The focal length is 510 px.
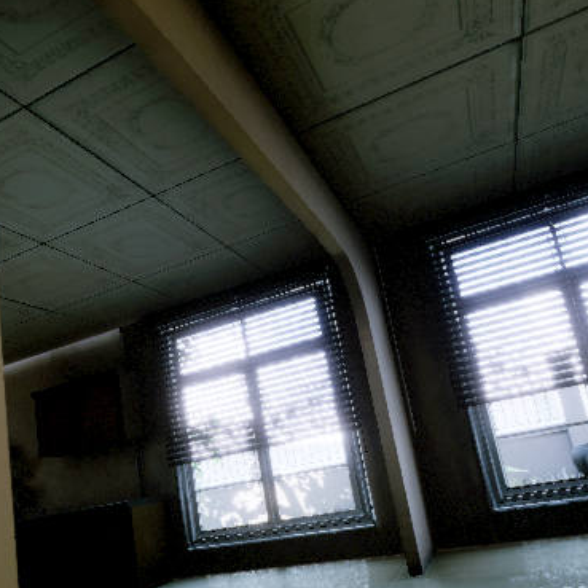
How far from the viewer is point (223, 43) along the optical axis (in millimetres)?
2466

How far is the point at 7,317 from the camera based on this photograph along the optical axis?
4995 mm

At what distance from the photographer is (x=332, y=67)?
2818mm

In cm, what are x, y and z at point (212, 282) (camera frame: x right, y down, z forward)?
(-81, -7, 512)

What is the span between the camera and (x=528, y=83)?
323 centimetres

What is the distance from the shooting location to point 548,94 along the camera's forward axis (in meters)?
3.37

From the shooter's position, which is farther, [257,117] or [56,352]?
[56,352]

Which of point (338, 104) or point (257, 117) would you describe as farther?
point (338, 104)

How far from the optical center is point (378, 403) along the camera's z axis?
374 cm

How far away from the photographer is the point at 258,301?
5233mm

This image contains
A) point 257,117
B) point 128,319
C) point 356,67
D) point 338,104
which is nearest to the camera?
point 257,117

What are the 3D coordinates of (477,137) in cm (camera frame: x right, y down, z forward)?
(122, -100, 365)

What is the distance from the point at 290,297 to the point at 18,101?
2.92 metres

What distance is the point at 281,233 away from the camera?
14.5 feet

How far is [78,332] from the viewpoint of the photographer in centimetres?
574

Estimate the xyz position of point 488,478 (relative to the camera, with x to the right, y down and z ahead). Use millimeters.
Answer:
(1599, 1536, 4022)

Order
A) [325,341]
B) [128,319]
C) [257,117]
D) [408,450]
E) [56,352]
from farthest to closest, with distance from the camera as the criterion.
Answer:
[56,352], [128,319], [325,341], [408,450], [257,117]

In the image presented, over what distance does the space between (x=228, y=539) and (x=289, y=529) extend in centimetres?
67

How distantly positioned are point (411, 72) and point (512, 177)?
5.65 feet

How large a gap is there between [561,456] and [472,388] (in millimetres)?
6540

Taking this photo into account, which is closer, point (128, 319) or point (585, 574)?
point (585, 574)

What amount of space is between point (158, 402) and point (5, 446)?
15.9 feet

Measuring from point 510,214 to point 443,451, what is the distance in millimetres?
2097
